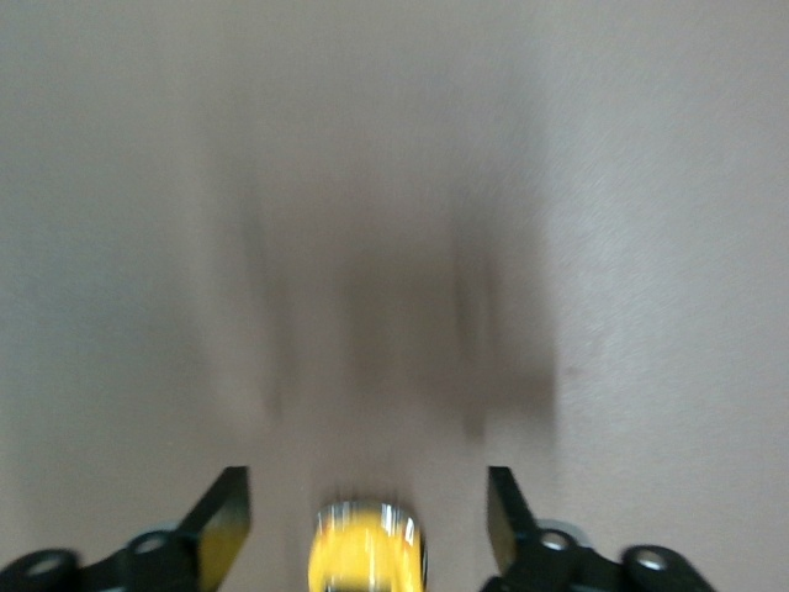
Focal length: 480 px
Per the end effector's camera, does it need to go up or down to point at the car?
down
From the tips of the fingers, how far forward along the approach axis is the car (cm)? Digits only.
1.2
